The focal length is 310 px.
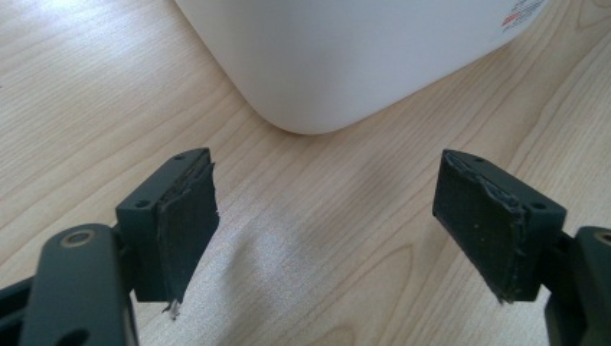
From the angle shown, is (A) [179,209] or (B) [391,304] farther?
(B) [391,304]

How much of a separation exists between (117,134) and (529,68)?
22.0 cm

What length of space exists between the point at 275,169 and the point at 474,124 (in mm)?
101

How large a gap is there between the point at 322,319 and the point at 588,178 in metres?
0.136

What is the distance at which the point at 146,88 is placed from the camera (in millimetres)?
165

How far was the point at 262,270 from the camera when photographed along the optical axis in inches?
4.84

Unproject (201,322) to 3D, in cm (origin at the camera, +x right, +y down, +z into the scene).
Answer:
(-3.9, 5.5, 11.4)

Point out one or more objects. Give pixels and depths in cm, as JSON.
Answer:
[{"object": "white bin", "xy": [346, 58], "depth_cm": 10.3}]

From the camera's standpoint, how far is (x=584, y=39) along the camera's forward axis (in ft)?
0.598

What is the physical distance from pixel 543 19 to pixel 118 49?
255 mm

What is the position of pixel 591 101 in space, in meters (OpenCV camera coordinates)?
(0.148, -0.037, 0.161)

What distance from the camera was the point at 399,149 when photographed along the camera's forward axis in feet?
0.486

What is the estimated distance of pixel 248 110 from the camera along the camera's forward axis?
0.158m

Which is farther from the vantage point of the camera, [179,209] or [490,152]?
[490,152]

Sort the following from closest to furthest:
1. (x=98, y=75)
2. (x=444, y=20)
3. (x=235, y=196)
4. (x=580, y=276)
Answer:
(x=580, y=276) → (x=444, y=20) → (x=235, y=196) → (x=98, y=75)

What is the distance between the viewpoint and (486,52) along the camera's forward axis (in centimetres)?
16.2

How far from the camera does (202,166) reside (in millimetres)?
94

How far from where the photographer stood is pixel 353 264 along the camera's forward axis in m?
0.124
